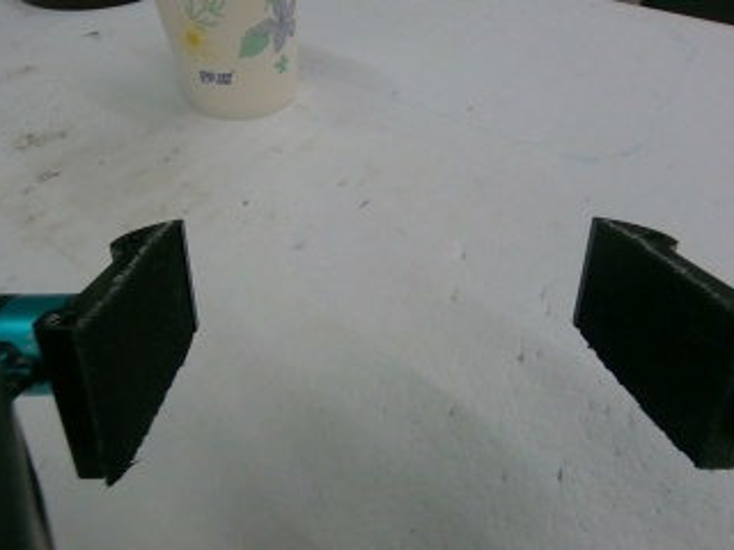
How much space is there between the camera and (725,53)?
0.29 m

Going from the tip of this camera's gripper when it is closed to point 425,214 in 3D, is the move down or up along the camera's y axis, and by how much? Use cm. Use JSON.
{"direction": "up", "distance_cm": 2.9}

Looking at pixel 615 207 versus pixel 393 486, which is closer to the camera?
pixel 393 486

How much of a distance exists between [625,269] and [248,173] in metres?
0.15

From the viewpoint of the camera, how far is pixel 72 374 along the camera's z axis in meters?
0.07

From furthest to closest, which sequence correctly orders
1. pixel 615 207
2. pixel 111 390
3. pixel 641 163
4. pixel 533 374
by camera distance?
pixel 641 163 → pixel 615 207 → pixel 533 374 → pixel 111 390

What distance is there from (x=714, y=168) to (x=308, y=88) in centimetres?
18.5

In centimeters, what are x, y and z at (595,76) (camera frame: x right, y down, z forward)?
(12.1, -10.5, 26.8)

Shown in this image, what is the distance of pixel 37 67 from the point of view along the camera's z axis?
0.843 ft

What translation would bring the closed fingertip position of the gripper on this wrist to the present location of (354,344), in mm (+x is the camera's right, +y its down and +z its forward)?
(-8, 14, 33)

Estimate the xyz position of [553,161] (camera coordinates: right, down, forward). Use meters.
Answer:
(0.078, -0.048, 0.212)

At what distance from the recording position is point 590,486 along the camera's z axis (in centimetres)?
12.1

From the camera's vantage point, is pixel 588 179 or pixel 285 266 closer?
pixel 285 266

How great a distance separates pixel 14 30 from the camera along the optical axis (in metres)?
0.29

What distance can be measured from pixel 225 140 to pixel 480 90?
0.423 feet

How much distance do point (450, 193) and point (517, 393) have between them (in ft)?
0.28

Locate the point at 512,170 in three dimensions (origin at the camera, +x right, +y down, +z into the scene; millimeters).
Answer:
(59, -43, 207)

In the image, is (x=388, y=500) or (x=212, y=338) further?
(x=212, y=338)

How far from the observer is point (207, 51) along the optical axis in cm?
20.1

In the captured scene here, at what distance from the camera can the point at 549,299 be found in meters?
0.16

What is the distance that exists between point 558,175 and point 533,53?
0.383 ft

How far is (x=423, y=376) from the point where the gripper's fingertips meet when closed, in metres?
0.04

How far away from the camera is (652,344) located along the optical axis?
8.8cm

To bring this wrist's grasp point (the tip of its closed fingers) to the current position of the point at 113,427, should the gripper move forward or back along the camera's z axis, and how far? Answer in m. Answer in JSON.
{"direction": "back", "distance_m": 0.041}

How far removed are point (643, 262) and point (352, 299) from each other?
0.09 m

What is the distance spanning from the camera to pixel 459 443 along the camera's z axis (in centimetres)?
12.7

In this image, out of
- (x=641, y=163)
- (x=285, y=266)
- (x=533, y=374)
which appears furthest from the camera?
(x=641, y=163)
